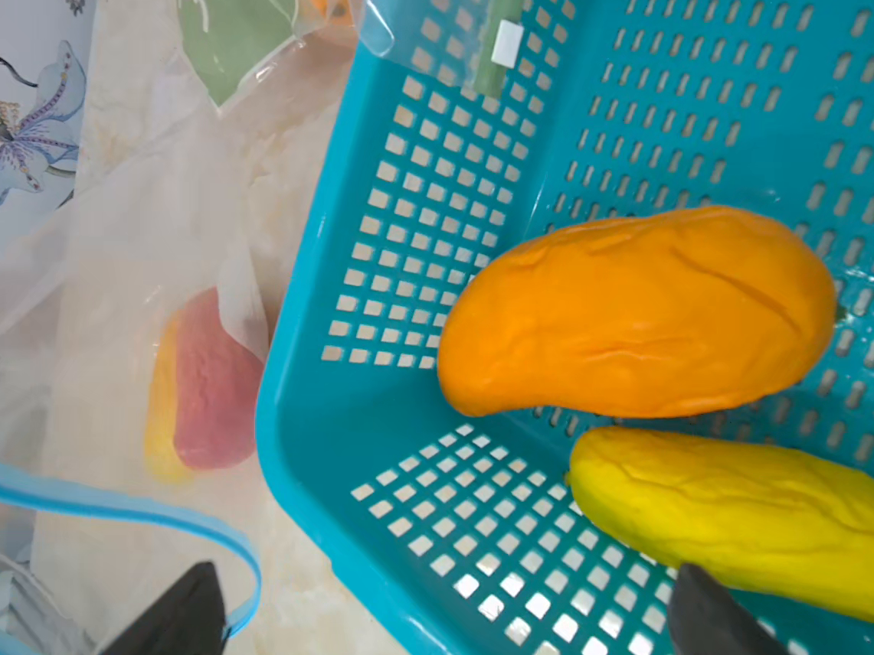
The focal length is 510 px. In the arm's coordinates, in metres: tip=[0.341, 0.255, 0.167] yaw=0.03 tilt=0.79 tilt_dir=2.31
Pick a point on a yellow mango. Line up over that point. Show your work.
Yellow mango: at (771, 528)
Going straight down, the gripper lands at: (621, 488)
Gap right in the image ≈ 0.046 m
Gap up in the image ≈ -0.006 m
Image right, in the arm's axes = (cos(yaw), sin(yaw)) = (cos(0.03), sin(0.03)) = (1.000, 0.030)
Image up, in the arm's axes = (-sin(yaw), cos(yaw)) = (-0.030, 1.000)
Move = gap right × image right + gap up × image up = 0.046 × (1.000, 0.030) + (-0.006) × (-0.030, 1.000) = (0.046, -0.005) m
Target = tip + move = (0.341, 0.255) + (0.046, -0.005) = (0.387, 0.250) m
Length of the move = √(0.046² + (-0.005)²) = 0.046 m
Lined up before the move (within 0.02 m)? 0.046 ≥ 0.02, so no
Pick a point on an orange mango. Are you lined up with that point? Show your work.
Orange mango: at (634, 314)
Going straight down, the gripper lands at: (621, 488)
Gap right in the image ≈ 0.011 m
Gap up in the image ≈ 0.058 m
Image right, in the arm's axes = (cos(yaw), sin(yaw)) = (cos(0.03), sin(0.03)) = (1.000, 0.030)
Image up, in the arm's axes = (-sin(yaw), cos(yaw)) = (-0.030, 1.000)
Move = gap right × image right + gap up × image up = 0.011 × (1.000, 0.030) + 0.058 × (-0.030, 1.000) = (0.009, 0.058) m
Target = tip + move = (0.341, 0.255) + (0.009, 0.058) = (0.350, 0.313) m
Length of the move = √(0.009² + 0.058²) = 0.059 m
Lined up (within 0.02 m)? 0.059 ≥ 0.02, so no
